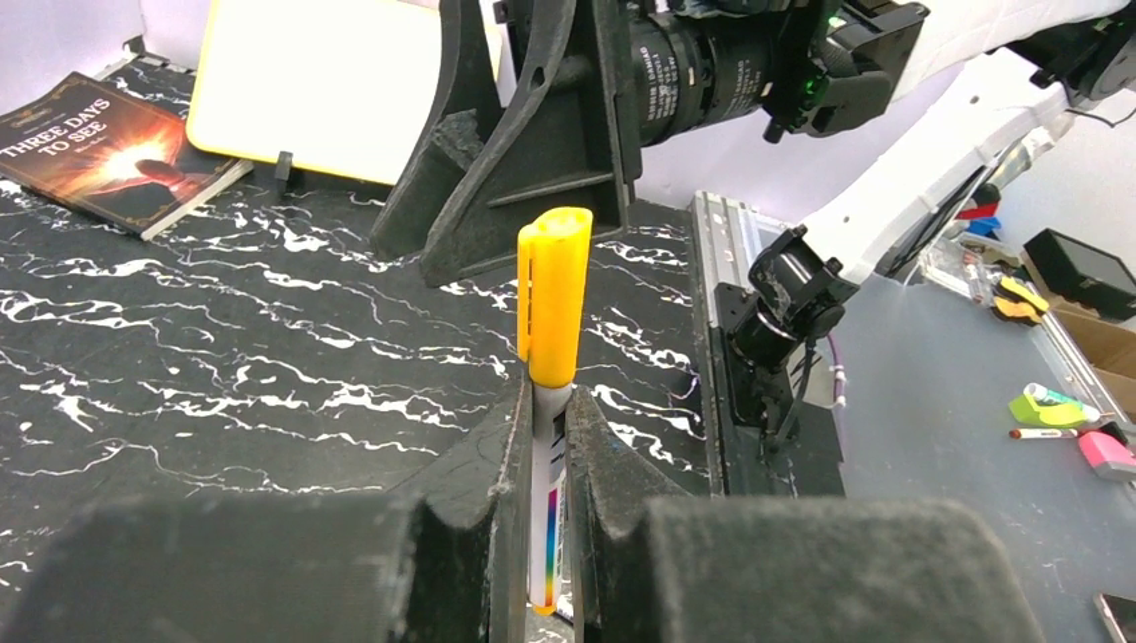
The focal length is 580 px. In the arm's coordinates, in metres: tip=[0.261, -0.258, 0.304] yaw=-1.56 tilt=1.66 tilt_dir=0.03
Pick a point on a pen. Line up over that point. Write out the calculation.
Pen: pixel (553, 240)
Going straight down, the gripper lands at: (550, 399)
Offset right in the image ~ -0.012 m
Offset up in the image ~ -0.002 m
Image right, in the arm's axes = (cos(yaw), sin(yaw)) = (cos(-1.56), sin(-1.56)) = (0.011, -1.000)
Image up, in the arm's axes = (-sin(yaw), cos(yaw)) = (1.000, 0.011)
Move = offset right * image right + offset up * image up = -0.012 * (0.011, -1.000) + (-0.002) * (1.000, 0.011) = (-0.002, 0.012) m
New position = tip + move = (0.261, -0.258) + (-0.002, 0.012) = (0.259, -0.246) m
Length of the move = sqrt((-0.002)**2 + 0.012**2) = 0.012 m
Lined up already (within 0.02 m)? 0.012 < 0.02, so yes
